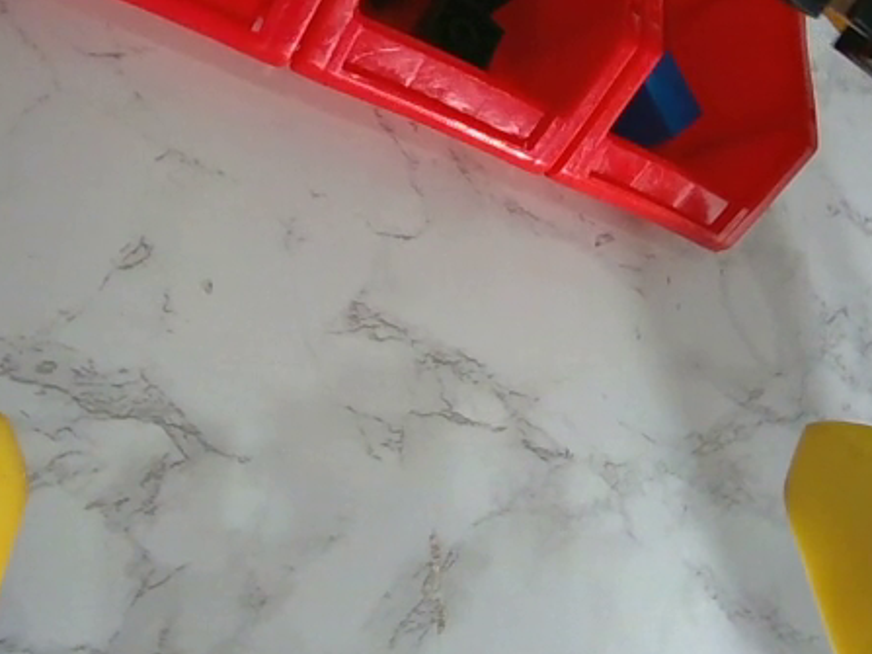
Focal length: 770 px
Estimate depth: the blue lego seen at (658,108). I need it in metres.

Maybe 0.37m.

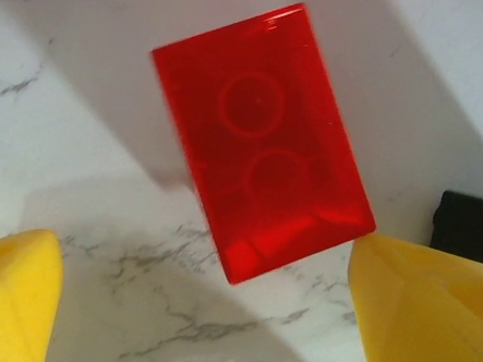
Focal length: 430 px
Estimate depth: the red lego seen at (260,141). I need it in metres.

Maybe 0.08m.

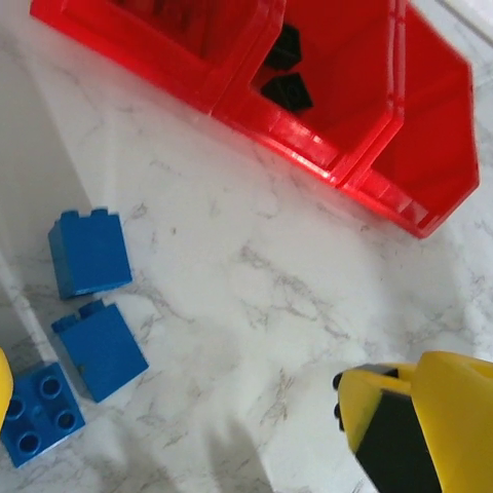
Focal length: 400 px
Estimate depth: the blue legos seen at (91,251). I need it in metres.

Maybe 0.20m.

